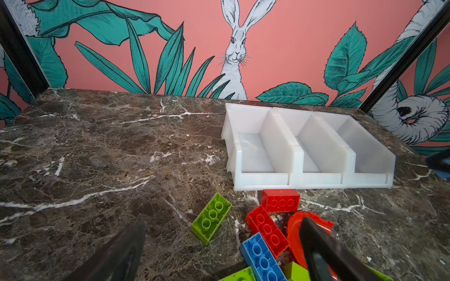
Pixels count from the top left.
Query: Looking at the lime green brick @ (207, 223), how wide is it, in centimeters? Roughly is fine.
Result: 3 centimeters
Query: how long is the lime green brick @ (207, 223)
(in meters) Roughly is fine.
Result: 0.07 meters
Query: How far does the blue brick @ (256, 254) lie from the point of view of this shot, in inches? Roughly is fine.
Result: 9 inches
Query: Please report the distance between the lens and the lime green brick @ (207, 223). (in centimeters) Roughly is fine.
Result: 24 centimeters
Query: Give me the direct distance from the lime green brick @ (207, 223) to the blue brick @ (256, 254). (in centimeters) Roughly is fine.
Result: 8 centimeters
